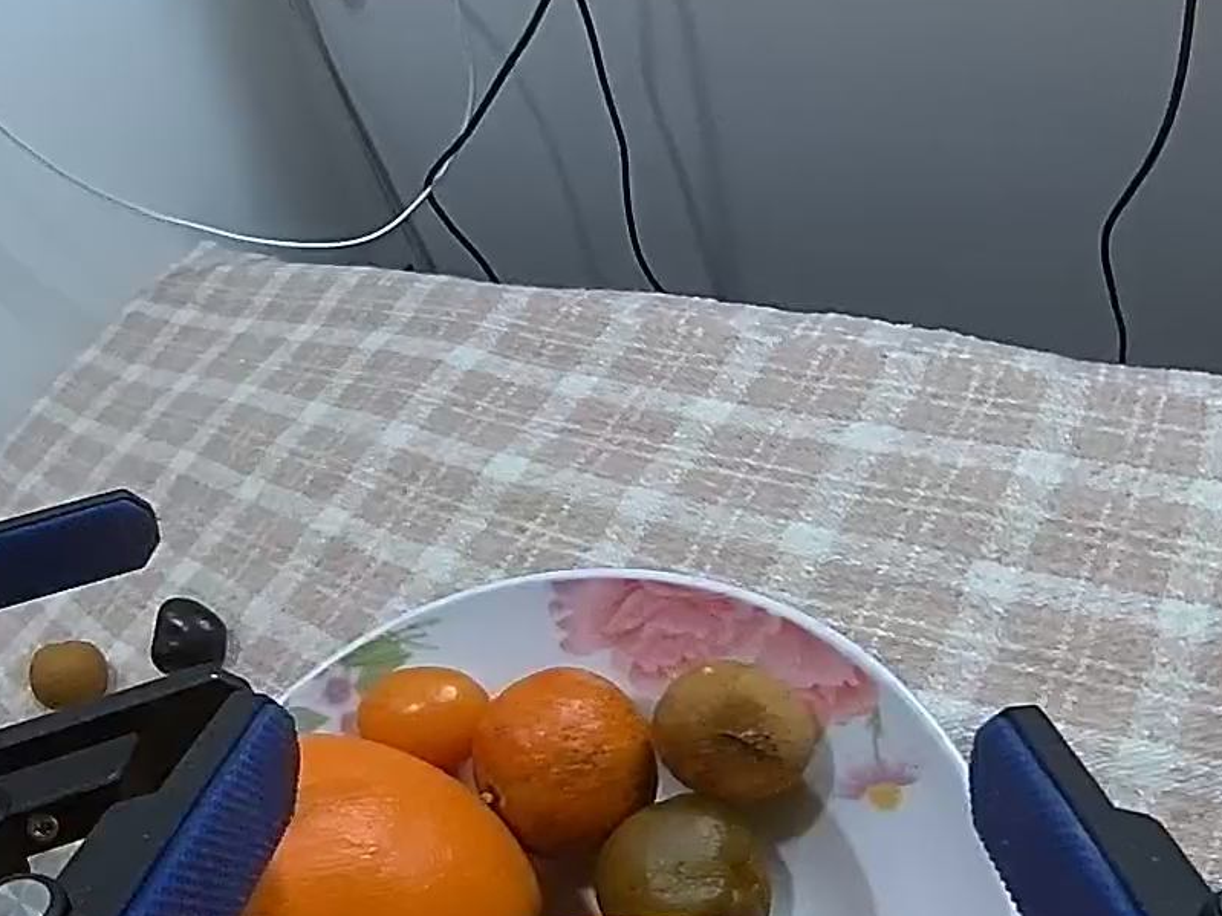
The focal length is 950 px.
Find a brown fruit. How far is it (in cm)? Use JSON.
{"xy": [734, 730], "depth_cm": 15.9}
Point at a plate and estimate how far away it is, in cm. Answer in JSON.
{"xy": [887, 895], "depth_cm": 15.0}
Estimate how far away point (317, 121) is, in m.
0.56
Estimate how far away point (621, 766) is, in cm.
16.9
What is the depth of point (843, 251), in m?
0.46
